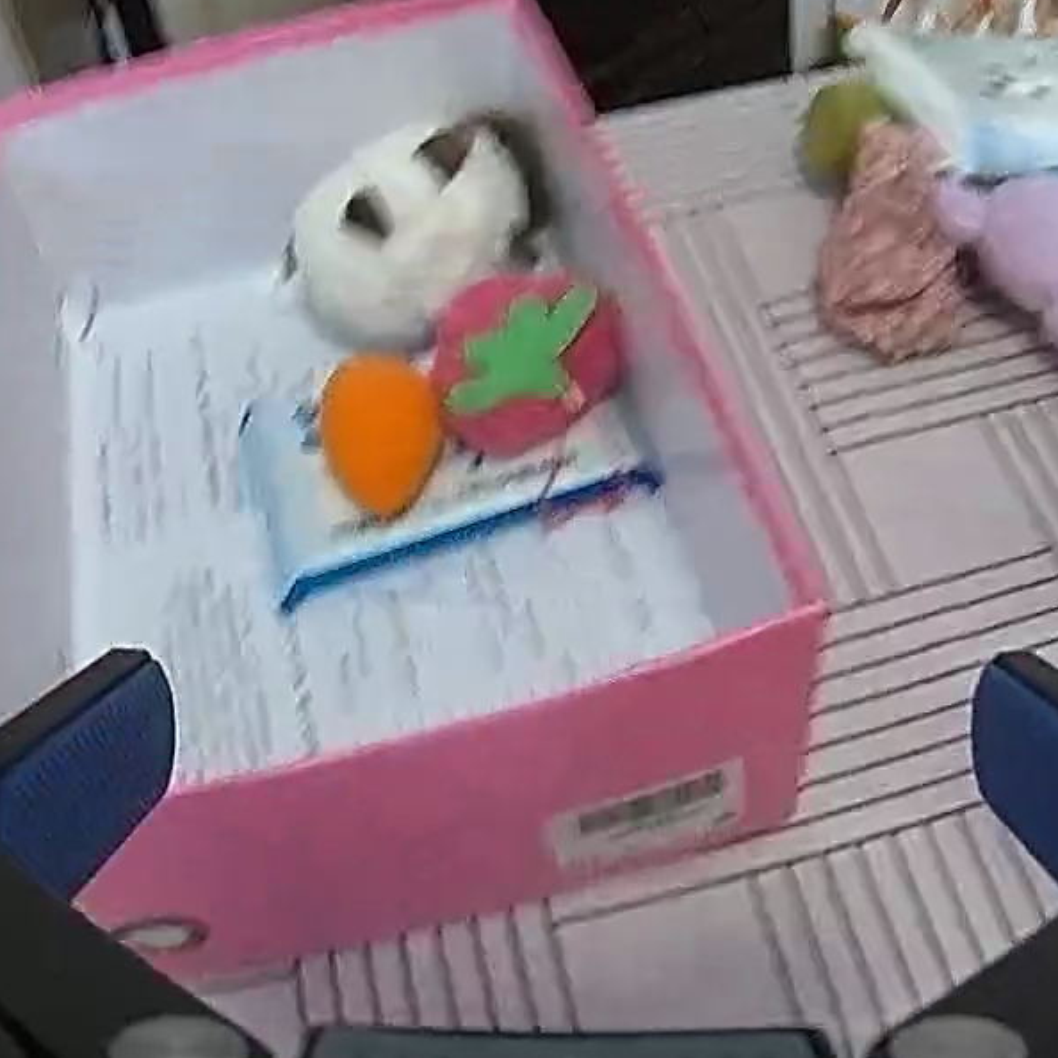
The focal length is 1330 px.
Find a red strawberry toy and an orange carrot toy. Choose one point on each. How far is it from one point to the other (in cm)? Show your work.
Red strawberry toy: pixel (528, 369), depth ~ 41.1 cm
Orange carrot toy: pixel (376, 437), depth ~ 40.2 cm
Gap across the image ~ 5.0 cm
Depth gap = 41.1 - 40.2 = 0.9 cm
Distance = sqrt(gap across the image**2 + depth gap**2) = sqrt(5.0**2 + 0.9**2) = 5.1 cm
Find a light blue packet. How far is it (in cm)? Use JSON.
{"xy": [1044, 116], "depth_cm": 48.3}
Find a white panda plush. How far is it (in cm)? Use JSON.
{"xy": [394, 223], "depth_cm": 44.1}
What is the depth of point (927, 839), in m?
0.339
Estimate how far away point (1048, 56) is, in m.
0.534
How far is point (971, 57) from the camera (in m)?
0.514
